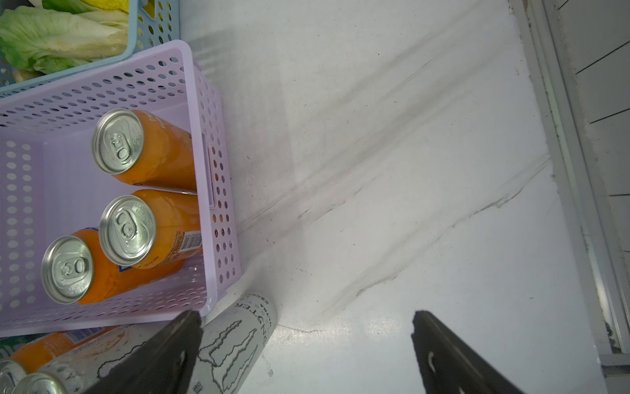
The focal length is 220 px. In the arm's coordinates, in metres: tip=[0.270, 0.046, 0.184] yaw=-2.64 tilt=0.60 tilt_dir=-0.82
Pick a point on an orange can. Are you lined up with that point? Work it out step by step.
Orange can: at (149, 234)
Going straight down, the gripper lands at: (332, 260)
Error right in the image ~ -0.141 m
Error up in the image ~ 0.030 m
Image right, in the arm's axes = (cos(yaw), sin(yaw)) = (cos(-2.64), sin(-2.64)) = (-0.877, -0.481)
Image up, in the arm's axes = (-sin(yaw), cos(yaw)) = (0.481, -0.877)
Move = error right * image right + error up * image up = -0.141 * (-0.877, -0.481) + 0.030 * (0.481, -0.877) = (0.138, 0.042) m
Target = tip + move = (0.270, 0.046) + (0.138, 0.042) = (0.408, 0.088) m
Length of the move = sqrt(0.138**2 + 0.042**2) = 0.144 m
Lined up (within 0.02 m)? 0.144 >= 0.02, so no
